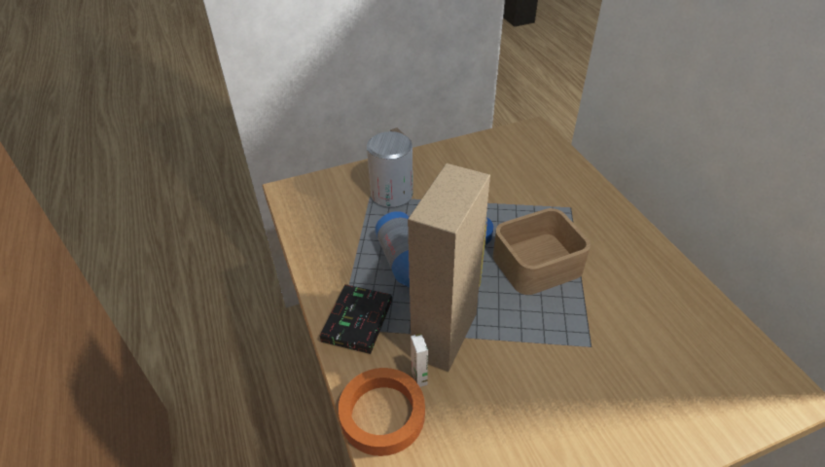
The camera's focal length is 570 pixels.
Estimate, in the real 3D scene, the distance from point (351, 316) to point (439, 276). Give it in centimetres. 21.3cm.
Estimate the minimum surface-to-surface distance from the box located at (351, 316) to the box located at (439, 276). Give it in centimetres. 5.4cm.
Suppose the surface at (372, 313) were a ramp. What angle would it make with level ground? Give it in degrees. 0°.
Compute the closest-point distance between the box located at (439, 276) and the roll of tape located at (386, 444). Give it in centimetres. 3.7cm.
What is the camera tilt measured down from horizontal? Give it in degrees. 44°.
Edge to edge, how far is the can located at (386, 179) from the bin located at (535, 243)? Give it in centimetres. 18.0cm.
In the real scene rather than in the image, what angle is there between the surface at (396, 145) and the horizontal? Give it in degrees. 0°.
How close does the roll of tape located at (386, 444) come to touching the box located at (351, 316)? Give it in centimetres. 3.8cm.
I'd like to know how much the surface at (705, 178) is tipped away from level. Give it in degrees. 90°.
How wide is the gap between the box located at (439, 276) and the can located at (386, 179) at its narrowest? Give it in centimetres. 21.7cm.
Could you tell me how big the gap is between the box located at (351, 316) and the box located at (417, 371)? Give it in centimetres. 6.1cm.
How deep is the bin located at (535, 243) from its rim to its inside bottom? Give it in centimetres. 5.0cm.
